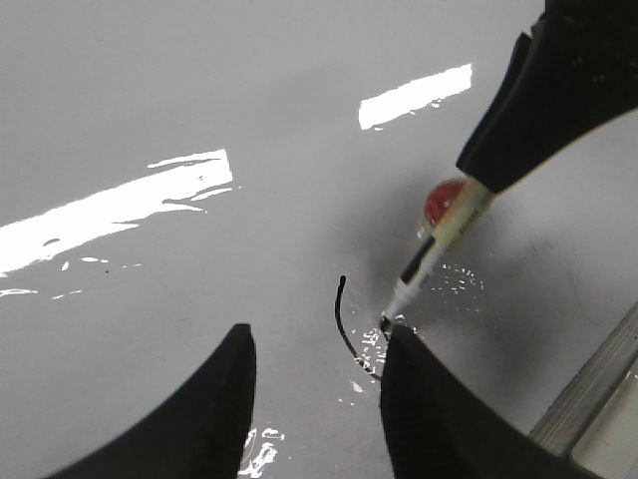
depth to the spot at pixel (234, 298) (millimeters)	240
the spot at pixel (256, 277) to the spot at pixel (234, 298) straight line (millimeters)	16
point-to-point distance the spot at pixel (222, 209)–the spot at pixel (513, 126) (millimeters)	148
the spot at pixel (256, 277)-the spot at pixel (365, 218) closer to camera	spot at pixel (256, 277)
sensor-to-spot at pixel (50, 388) distance (millimeters)	194
